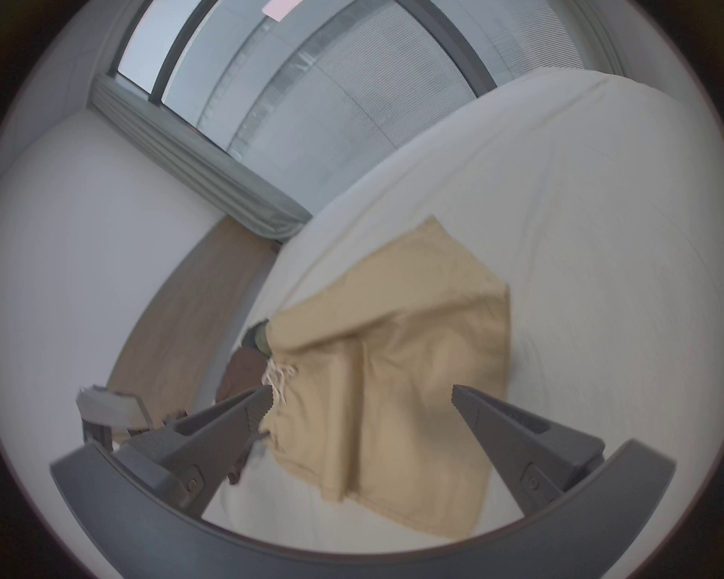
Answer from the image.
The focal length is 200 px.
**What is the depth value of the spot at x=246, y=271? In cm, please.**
109.3 cm

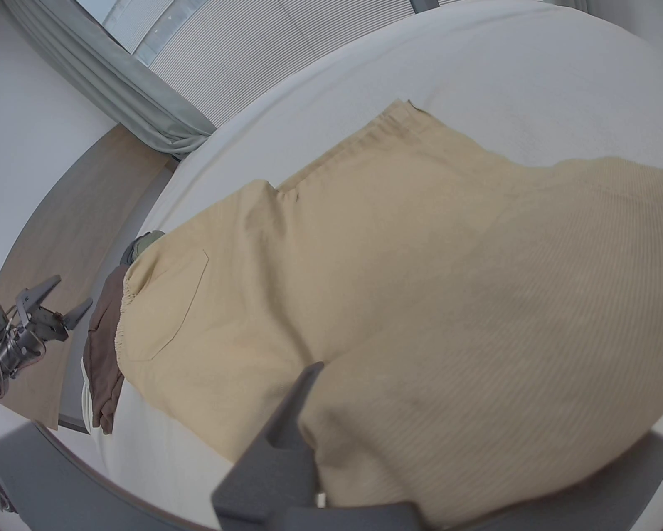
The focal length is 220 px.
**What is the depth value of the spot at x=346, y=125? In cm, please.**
22.6 cm

